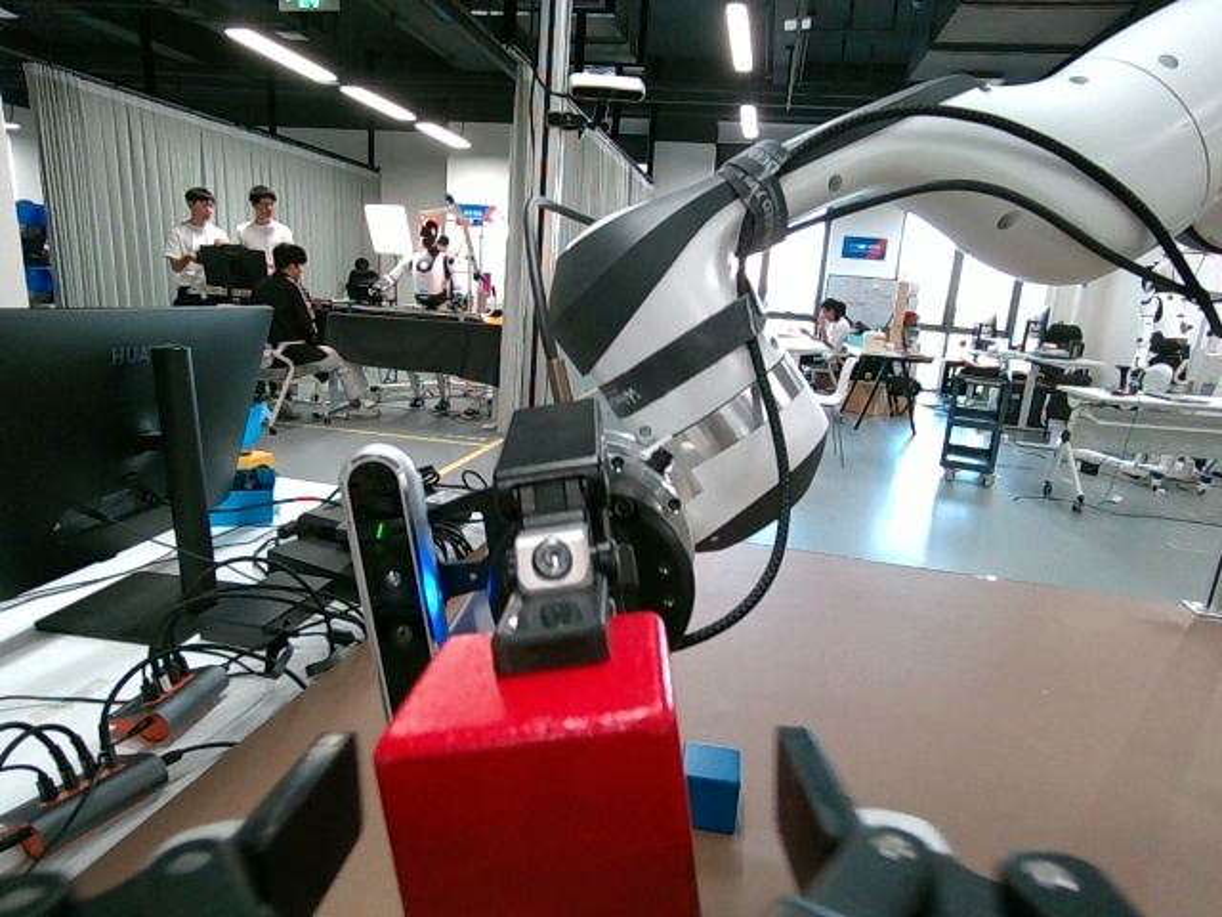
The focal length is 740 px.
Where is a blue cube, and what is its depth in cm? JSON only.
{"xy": [711, 788], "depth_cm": 62.5}
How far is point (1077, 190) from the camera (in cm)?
41.0
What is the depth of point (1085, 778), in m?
0.753
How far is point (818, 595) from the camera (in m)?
1.203
